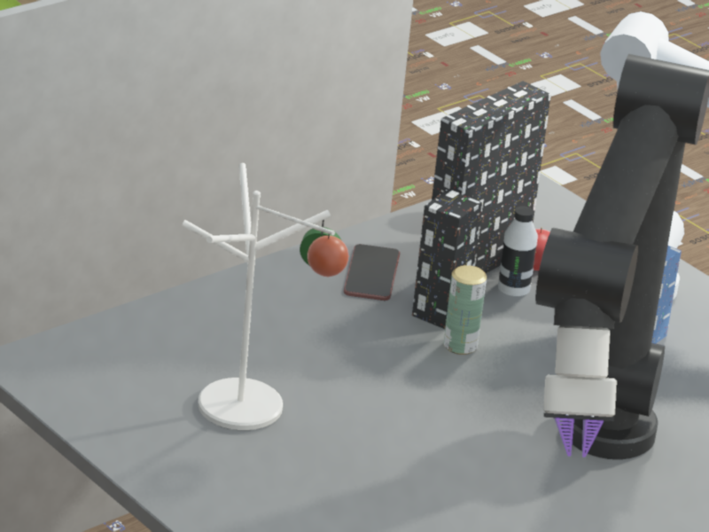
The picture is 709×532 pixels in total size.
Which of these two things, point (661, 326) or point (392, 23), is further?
point (392, 23)

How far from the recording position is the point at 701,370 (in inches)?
163.23

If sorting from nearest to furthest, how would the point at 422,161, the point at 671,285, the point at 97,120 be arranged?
1. the point at 671,285
2. the point at 97,120
3. the point at 422,161

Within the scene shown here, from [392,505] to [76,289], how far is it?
3.355 feet

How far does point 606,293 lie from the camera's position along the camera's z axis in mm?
3526

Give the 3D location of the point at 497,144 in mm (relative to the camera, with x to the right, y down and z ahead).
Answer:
(226, -191, 4208)

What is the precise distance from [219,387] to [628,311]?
622mm

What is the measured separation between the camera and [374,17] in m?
4.769

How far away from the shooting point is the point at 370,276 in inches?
168.81

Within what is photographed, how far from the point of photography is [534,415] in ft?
13.113

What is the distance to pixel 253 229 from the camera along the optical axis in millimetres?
3785

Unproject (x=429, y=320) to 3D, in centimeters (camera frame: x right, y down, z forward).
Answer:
(11.8, 8.6, 419.3)

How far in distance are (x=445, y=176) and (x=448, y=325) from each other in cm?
25.1

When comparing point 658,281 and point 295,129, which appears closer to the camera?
point 658,281

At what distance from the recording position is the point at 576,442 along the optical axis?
392.3cm

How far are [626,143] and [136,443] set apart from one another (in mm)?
835

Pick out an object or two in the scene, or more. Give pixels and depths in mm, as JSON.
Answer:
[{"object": "phone", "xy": [371, 272], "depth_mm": 4298}, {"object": "box", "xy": [494, 160], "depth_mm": 4221}]

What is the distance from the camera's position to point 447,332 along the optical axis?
411.5 cm
